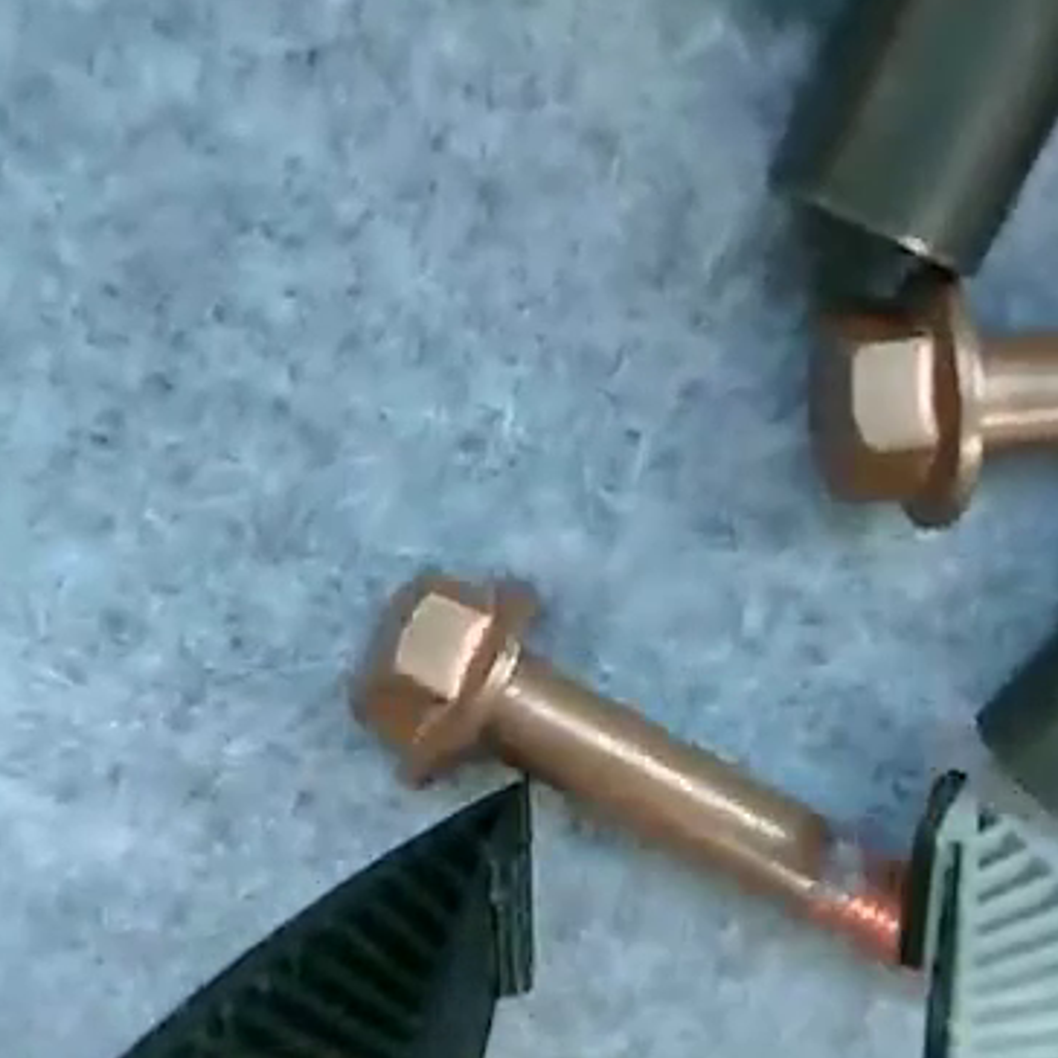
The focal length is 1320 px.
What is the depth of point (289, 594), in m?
0.113
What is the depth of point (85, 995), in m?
0.129
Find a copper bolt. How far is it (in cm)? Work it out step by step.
Pixel: (603, 751)
Opposite edges: (372, 645), (824, 821)
Size in pixels = √((824 - 372)² + (821 - 645)²) = 485 px
Physical size ≈ 4.4 cm
Depth = focal length × physical size / size in pixels = 1320 × 4.4 / 485 = 12.0 cm
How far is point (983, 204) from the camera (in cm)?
8.9
